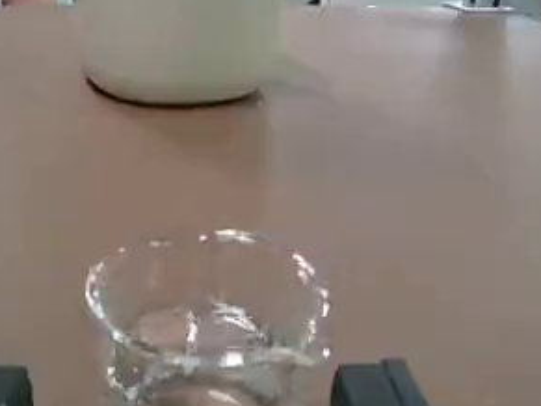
> Which sits further from the lens, pixel <266, 28> or pixel <17, 254>?
Pixel <266, 28> is more distant.
> Which sits further from the lens, pixel <13, 108> or pixel <64, 164>?
Pixel <13, 108> is more distant.
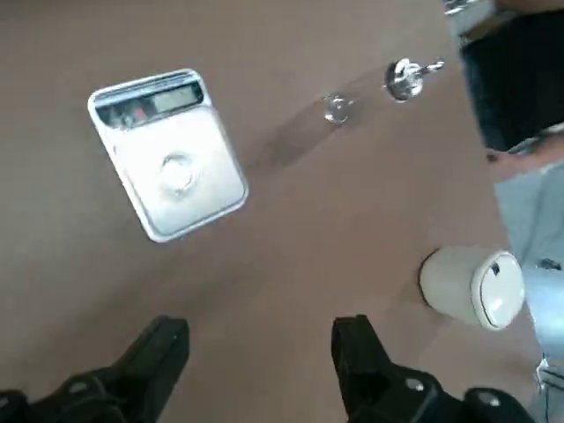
> Which sits further from the lens, the cup @ <175, 170> or pixel <325, 217>?
Pixel <325, 217> is more distant.
> Which sits further from the lens, pixel <430, 336> or the scale @ <216, 144>?
Pixel <430, 336> is more distant.
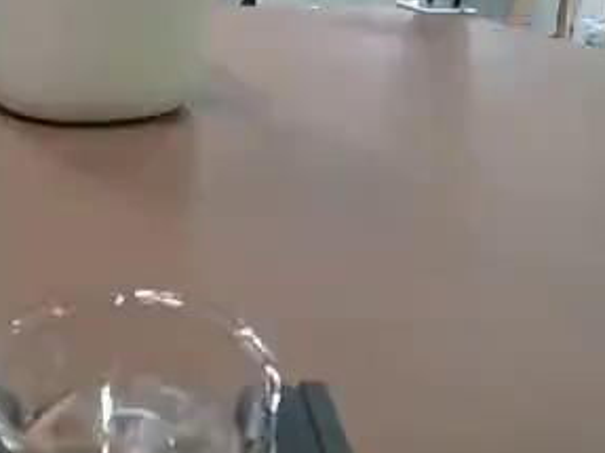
> Which sits further from the lens, pixel <488, 85> or pixel <123, 205>?
Pixel <488, 85> is more distant.
> Which sits further from the lens, pixel <57, 57> or pixel <321, 260>?
Pixel <57, 57> is more distant.
